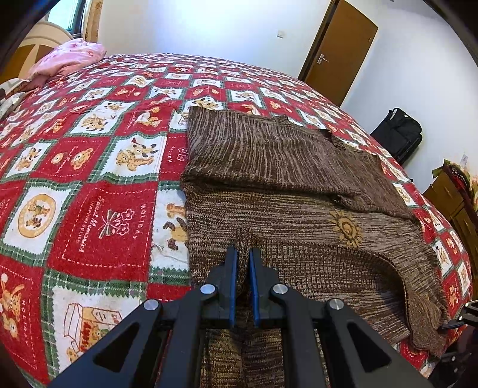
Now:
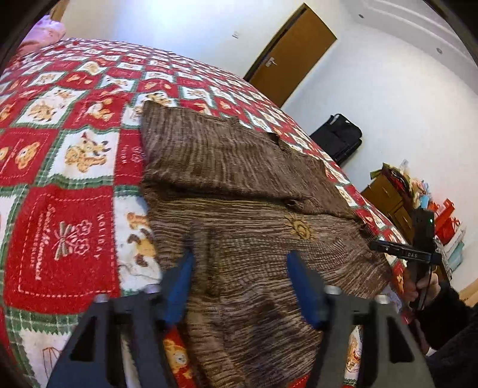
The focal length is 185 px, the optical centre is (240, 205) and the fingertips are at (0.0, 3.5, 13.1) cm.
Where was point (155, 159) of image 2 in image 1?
[195, 156]
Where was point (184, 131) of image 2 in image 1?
[227, 131]
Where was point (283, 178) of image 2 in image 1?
[332, 173]
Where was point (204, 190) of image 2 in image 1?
[241, 183]
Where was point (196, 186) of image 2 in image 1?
[232, 180]
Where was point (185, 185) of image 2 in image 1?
[222, 179]
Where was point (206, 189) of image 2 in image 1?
[242, 182]
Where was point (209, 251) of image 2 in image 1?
[239, 241]
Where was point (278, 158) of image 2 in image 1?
[328, 154]
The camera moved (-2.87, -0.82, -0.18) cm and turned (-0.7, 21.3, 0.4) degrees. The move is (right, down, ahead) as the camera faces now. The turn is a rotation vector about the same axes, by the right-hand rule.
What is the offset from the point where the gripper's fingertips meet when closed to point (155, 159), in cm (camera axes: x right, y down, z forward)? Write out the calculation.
Same point in image 1: (195, 156)
Lens distortion: too large to triangulate
Depth ≈ 14.4 cm
Right of the camera ≈ -7.4 cm
Down from the camera ≈ -4.1 cm
Offset = (right, down, depth) - fingertips = (-7.4, -4.1, 14.4) - (0.0, 3.5, 13.1) = (-7.4, -7.6, 1.3) cm
Between the fingers? no
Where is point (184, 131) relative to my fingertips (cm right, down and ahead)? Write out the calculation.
Same point in image 1: (227, 131)
Lens distortion: too large to triangulate
Depth ≈ 20.0 cm
Right of the camera ≈ -6.7 cm
Down from the camera ≈ -8.9 cm
Offset = (right, down, depth) - fingertips = (-6.7, -8.9, 20.0) - (0.0, 3.5, 13.1) = (-6.7, -12.4, 6.9) cm
Between the fingers? no
